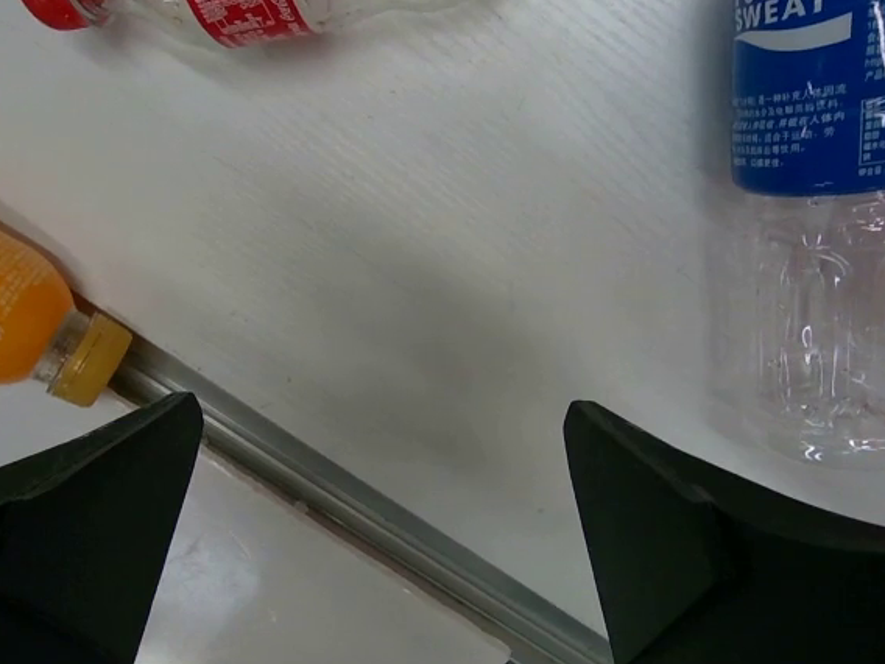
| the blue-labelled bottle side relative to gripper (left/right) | right |
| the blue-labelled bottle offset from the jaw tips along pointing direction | 0.104 meters |
